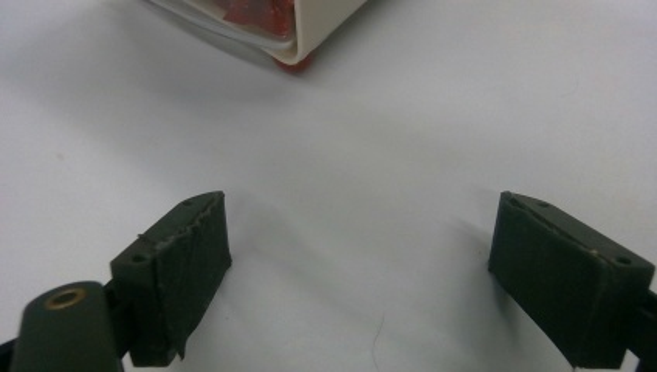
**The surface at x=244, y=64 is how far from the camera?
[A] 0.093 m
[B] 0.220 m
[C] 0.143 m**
C

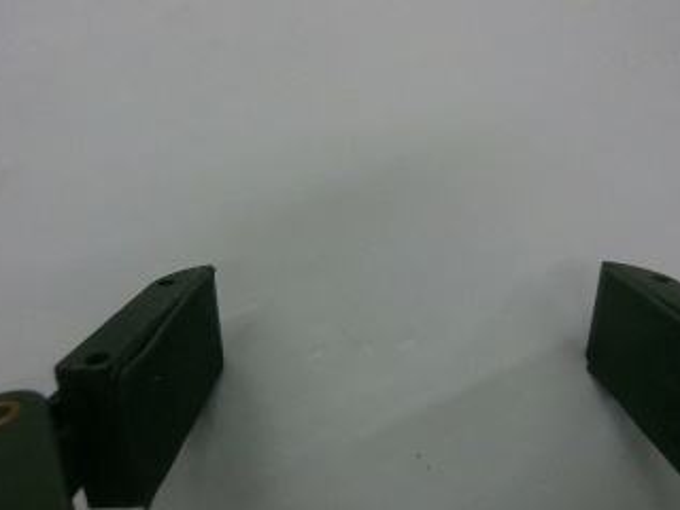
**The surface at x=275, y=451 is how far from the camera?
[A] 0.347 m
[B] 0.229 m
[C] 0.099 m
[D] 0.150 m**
C

